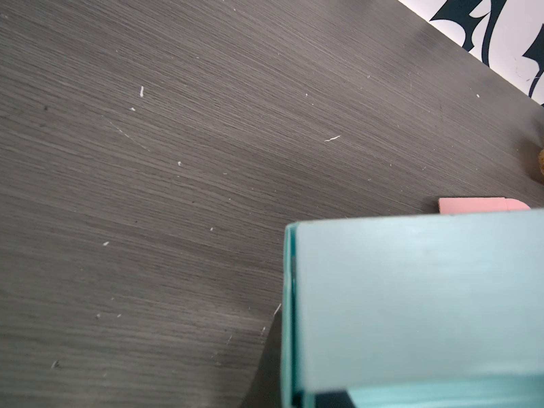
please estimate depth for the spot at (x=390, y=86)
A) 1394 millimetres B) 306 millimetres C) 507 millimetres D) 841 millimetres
B) 306 millimetres

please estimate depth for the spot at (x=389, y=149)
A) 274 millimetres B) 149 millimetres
A) 274 millimetres

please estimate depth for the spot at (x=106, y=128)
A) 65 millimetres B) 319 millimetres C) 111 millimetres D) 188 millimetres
D) 188 millimetres

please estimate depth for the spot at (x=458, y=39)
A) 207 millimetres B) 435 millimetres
B) 435 millimetres

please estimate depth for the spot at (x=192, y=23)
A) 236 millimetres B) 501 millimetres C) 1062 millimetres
A) 236 millimetres

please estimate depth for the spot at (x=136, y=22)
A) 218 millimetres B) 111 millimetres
A) 218 millimetres

